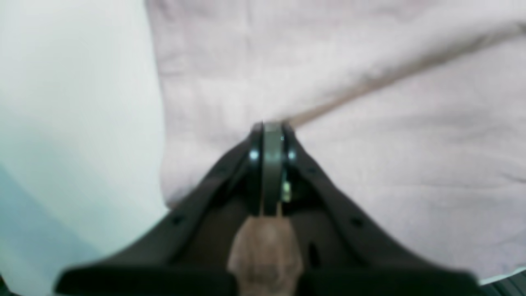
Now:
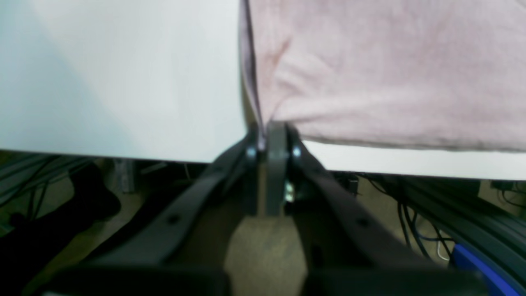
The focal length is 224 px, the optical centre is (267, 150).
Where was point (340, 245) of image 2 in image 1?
on the gripper
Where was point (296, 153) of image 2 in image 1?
on the gripper
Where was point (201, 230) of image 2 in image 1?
on the gripper
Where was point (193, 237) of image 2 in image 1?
on the gripper
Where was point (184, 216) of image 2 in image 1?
on the gripper
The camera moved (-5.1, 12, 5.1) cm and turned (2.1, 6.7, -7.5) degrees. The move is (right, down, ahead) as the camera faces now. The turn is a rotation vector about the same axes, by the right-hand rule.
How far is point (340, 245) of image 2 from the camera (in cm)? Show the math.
In image 1: it moves with the camera, so can't triangulate
Estimated depth ≈ 6.3 cm
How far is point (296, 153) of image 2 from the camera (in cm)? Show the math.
In image 1: it moves with the camera, so can't triangulate
Estimated depth ≈ 9.5 cm
